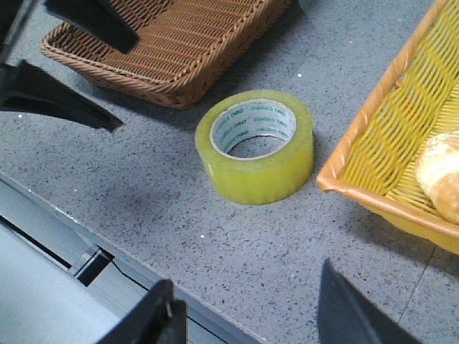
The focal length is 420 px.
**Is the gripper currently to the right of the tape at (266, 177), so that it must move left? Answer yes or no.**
no

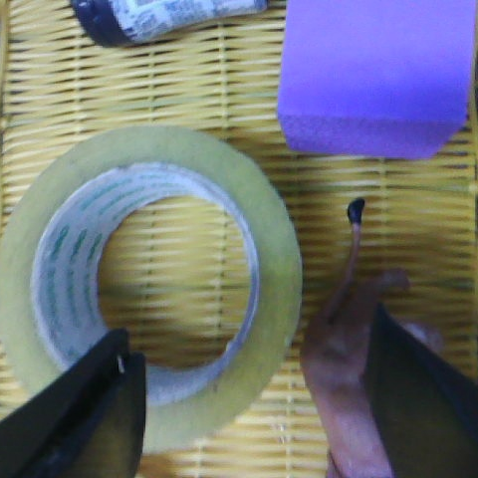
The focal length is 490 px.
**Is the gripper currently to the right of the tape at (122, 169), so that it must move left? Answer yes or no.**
yes

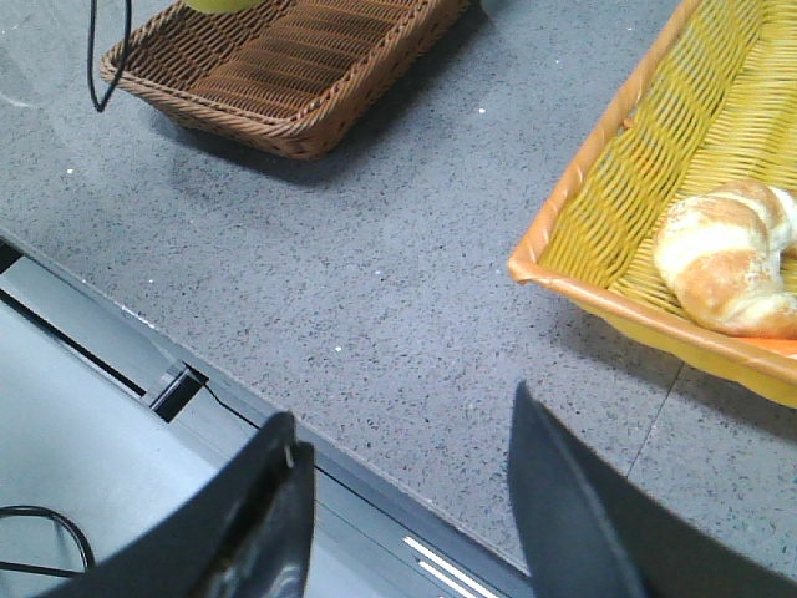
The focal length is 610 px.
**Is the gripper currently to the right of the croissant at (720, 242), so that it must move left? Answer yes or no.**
no

